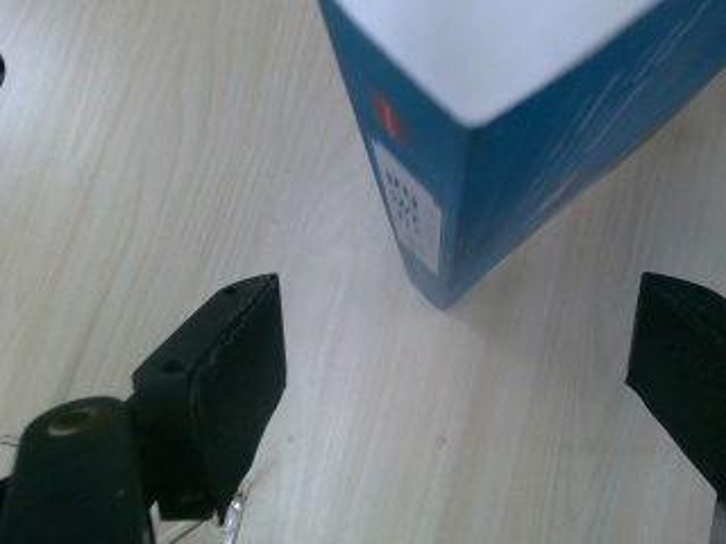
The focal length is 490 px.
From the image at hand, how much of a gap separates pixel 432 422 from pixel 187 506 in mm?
224

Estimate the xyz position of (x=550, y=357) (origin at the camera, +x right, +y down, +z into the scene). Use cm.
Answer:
(10.8, 4.9, 27.5)

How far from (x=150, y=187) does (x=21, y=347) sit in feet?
0.409

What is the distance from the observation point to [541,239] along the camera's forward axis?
0.942 feet

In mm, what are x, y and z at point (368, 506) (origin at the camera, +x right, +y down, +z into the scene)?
(4, 131, 274)

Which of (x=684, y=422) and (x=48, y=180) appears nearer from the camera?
(x=684, y=422)

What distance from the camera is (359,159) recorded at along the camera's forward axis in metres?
0.311

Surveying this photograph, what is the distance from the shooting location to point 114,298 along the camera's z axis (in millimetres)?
317

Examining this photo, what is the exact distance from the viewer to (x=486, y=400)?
10.84 inches

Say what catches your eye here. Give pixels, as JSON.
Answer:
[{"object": "white label", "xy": [409, 209]}]

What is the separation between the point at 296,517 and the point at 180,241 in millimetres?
178

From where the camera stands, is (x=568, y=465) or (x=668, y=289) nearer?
(x=668, y=289)

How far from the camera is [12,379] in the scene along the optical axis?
316 mm

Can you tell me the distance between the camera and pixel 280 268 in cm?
30.6

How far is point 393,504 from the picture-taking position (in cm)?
27.2

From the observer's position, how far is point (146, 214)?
32.4 cm

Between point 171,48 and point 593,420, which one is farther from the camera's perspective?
point 171,48

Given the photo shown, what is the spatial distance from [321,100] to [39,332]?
0.225 metres
